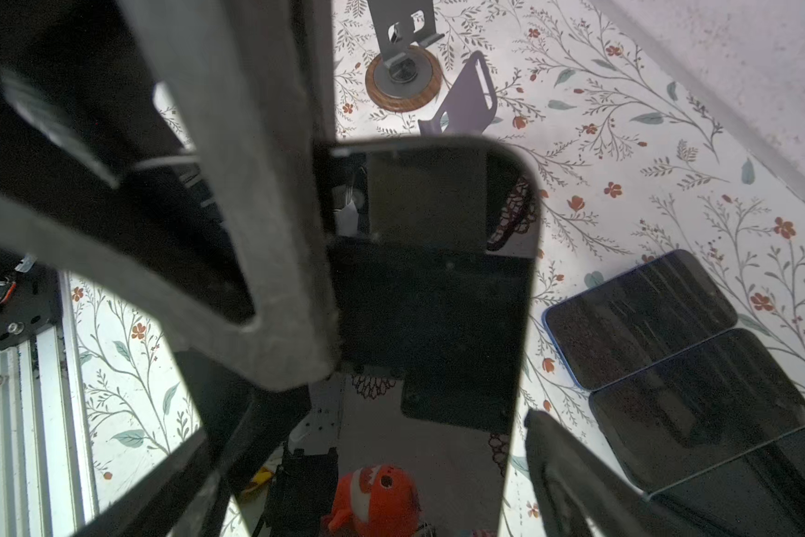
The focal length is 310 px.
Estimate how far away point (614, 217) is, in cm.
30.8
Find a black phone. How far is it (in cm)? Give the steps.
Position in the image: (659, 308)
Edges: (559, 355), (714, 283)
Apparent span = √((714 − 559)² + (355 − 283)²) = 171 px
Actual span ≈ 14.9 cm
Depth = focal length × actual span / apparent span = 310 × 14.9 / 171 = 27.0 cm
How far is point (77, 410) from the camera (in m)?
0.305
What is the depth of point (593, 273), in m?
0.294
